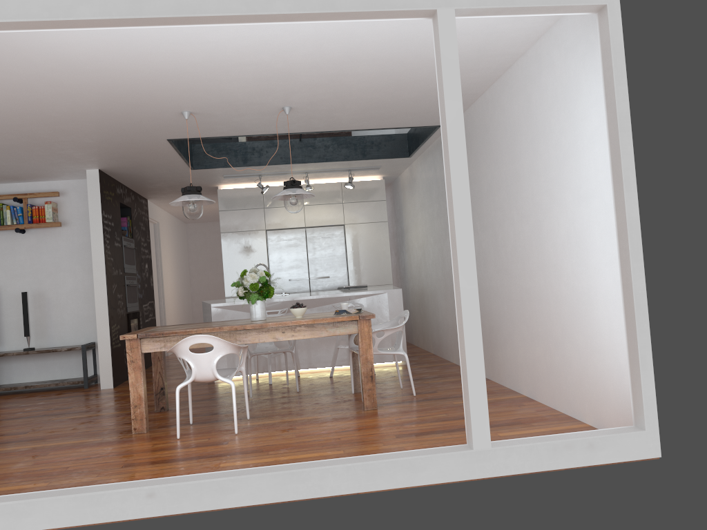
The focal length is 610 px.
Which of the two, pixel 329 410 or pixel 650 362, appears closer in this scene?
pixel 650 362

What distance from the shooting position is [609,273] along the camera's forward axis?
11.2 feet

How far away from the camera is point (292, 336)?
4675mm

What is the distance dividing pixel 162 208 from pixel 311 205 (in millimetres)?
3245

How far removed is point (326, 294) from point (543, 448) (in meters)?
4.14

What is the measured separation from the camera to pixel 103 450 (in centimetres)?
408

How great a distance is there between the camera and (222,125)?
559 centimetres

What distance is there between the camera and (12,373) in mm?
7346

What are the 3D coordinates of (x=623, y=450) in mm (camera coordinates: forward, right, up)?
(3037, 1341, -920)

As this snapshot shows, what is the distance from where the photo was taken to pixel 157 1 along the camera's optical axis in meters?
2.87

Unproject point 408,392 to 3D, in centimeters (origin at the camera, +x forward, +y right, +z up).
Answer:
(531, 48, -110)

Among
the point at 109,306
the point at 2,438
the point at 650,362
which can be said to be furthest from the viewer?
the point at 109,306

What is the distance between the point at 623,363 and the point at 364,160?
494cm

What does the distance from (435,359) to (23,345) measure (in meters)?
4.94

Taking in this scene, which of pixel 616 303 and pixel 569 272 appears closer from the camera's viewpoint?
pixel 616 303

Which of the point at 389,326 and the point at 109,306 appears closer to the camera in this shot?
the point at 389,326

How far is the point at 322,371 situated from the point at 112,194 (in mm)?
3367

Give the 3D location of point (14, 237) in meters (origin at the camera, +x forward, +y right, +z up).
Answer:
(7.40, -4.10, 0.34)

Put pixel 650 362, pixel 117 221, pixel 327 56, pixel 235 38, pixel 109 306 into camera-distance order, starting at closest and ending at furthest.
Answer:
1. pixel 650 362
2. pixel 235 38
3. pixel 327 56
4. pixel 109 306
5. pixel 117 221

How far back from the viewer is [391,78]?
463 cm

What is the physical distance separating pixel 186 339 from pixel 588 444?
8.66 feet

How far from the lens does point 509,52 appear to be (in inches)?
168

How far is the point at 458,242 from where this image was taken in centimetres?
288
